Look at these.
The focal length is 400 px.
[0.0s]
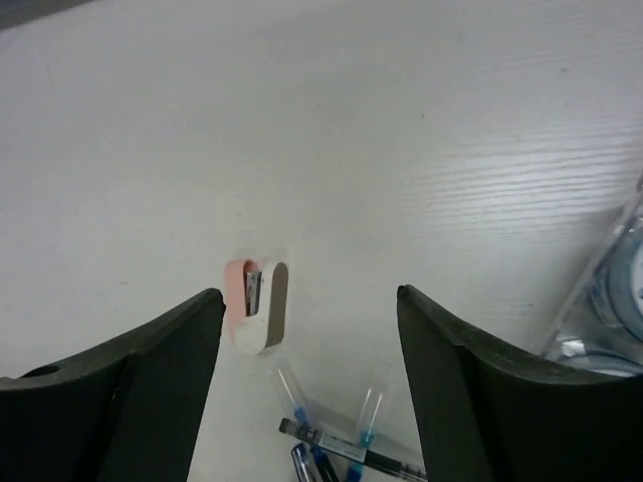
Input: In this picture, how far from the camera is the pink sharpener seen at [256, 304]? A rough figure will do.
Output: 11 in
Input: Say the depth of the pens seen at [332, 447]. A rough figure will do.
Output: 10 in
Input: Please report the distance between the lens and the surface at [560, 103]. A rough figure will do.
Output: 9 in
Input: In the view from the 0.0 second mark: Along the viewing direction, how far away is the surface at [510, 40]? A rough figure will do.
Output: 10 in
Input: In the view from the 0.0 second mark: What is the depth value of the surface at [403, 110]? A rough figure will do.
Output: 11 in
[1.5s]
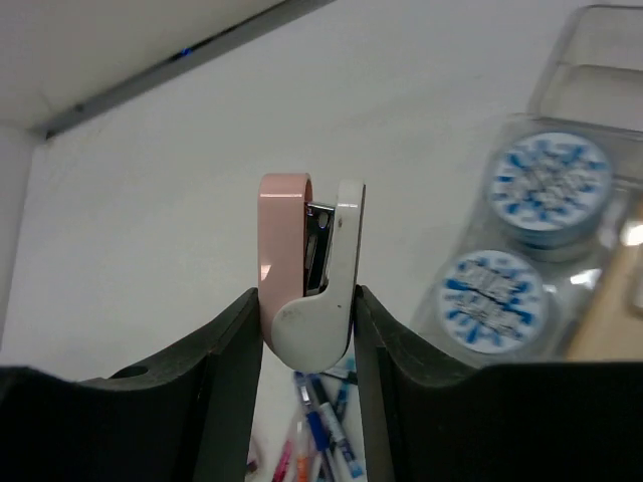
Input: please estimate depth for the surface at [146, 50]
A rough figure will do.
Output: 22 in
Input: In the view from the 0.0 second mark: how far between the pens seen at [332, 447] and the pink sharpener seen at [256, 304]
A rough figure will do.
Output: 4 in
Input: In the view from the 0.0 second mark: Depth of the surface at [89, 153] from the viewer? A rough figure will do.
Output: 14 in
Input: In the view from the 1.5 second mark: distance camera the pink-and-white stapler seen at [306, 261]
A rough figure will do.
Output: 5 in
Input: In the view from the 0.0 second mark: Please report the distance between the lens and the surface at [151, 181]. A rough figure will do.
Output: 13 in
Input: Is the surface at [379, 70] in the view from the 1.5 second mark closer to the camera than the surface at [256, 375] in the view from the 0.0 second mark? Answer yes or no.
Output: No
